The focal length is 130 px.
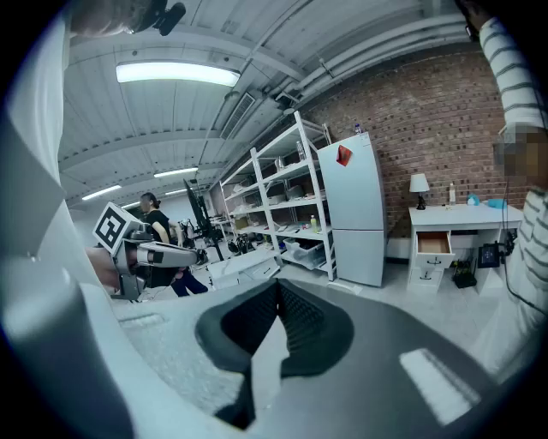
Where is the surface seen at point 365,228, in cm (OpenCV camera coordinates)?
(82.8, 11.6, 107.3)

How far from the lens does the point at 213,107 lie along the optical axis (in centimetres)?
171.3

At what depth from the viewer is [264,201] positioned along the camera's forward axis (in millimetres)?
2061

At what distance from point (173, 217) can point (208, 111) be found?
17.595 ft

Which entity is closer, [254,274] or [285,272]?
[254,274]

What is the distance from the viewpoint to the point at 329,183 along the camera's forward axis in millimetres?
1239

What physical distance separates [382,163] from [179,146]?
401.2 cm

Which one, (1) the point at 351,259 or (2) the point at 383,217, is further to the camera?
(1) the point at 351,259

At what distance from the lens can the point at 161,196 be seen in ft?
16.007

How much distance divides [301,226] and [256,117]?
1.989 meters

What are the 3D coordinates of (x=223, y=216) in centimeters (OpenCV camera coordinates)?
(-237.4, 1.7, 549.9)

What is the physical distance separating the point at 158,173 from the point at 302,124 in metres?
3.779

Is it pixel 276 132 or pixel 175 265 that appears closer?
pixel 175 265

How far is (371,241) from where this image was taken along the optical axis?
41.45 inches

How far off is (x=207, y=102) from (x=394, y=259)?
3608 mm

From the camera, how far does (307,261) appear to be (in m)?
1.551

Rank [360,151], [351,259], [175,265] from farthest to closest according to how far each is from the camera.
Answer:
[351,259], [360,151], [175,265]

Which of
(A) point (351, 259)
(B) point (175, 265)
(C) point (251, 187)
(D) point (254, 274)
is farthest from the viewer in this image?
(C) point (251, 187)

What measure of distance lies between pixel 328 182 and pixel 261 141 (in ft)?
6.888

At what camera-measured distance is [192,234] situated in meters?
4.291

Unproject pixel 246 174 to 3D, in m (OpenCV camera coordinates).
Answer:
(-0.719, -0.985, 2.943)

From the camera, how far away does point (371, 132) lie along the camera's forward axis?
1218 millimetres

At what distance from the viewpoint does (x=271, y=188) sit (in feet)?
9.132
